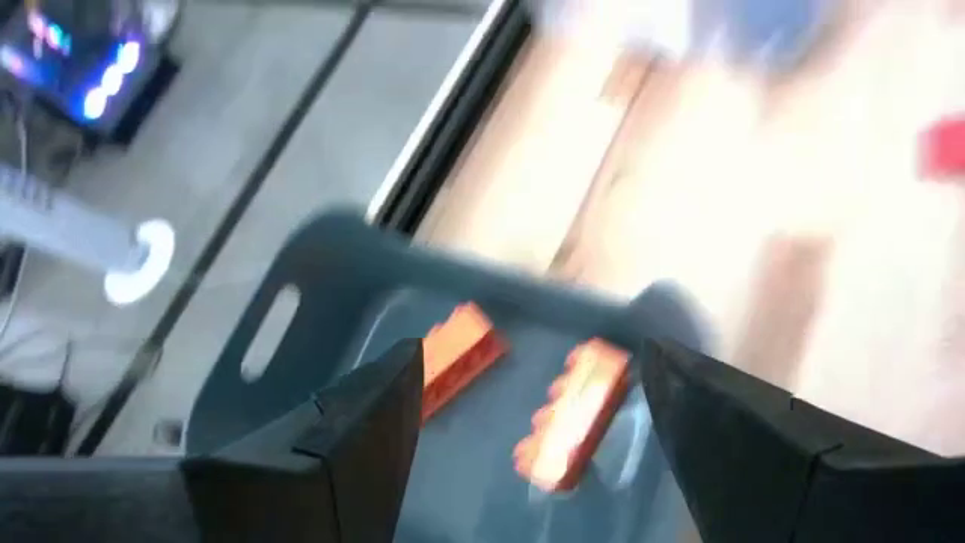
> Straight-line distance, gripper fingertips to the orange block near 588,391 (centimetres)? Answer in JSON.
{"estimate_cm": 11.4}
